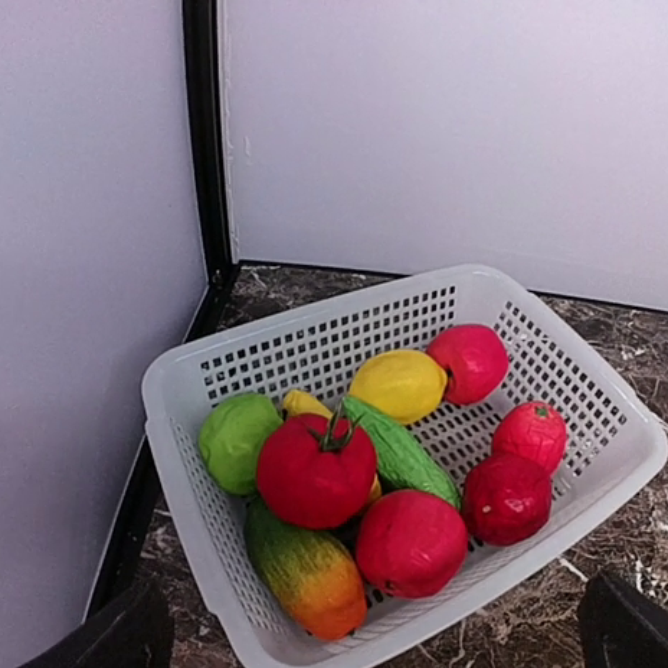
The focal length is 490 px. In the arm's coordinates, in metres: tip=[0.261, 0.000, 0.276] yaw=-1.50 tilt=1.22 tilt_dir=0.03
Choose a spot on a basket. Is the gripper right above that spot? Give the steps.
Basket: pixel (310, 349)
Spot straight below the gripper: below the picture
Error right in the picture ≈ -0.033 m
Error up in the picture ≈ 0.280 m
Picture right, in the arm's axes = (cos(yaw), sin(yaw)) = (cos(-1.50), sin(-1.50)) = (0.071, -0.997)
Picture up, in the arm's axes = (-sin(yaw), cos(yaw)) = (0.997, 0.071)
Move = error right * picture right + error up * picture up = -0.033 * (0.071, -0.997) + 0.280 * (0.997, 0.071) = (0.277, 0.053) m
Goal = tip + move = (0.261, 0.000) + (0.277, 0.053) = (0.538, 0.053) m
Distance to move = sqrt(0.277^2 + 0.053^2) = 0.282 m
Lined up (within 0.02 m)? 0.282 >= 0.02, so no
